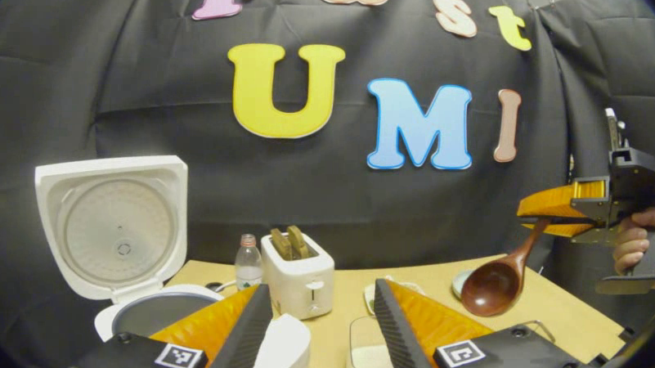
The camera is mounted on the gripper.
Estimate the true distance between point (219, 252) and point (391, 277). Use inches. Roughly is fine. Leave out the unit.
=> 23
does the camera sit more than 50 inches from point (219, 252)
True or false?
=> false
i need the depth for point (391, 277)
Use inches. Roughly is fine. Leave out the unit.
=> 31
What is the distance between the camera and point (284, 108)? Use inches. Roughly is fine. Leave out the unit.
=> 29
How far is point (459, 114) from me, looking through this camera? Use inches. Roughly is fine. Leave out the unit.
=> 31
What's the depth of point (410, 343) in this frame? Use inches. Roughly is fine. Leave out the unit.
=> 3
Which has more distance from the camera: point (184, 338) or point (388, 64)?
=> point (388, 64)
